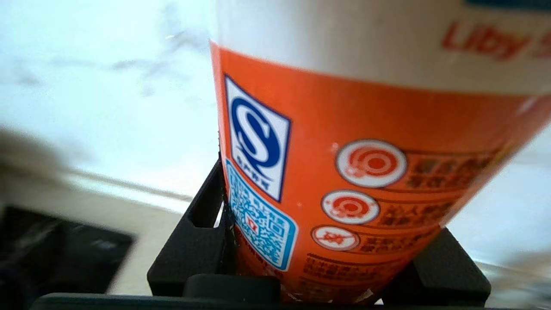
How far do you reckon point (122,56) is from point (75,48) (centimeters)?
4.7

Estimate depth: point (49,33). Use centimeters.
24.7

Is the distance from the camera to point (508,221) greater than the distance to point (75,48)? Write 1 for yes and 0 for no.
1

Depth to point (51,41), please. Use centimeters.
25.3

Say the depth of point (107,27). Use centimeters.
23.0

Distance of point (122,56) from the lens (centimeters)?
25.1

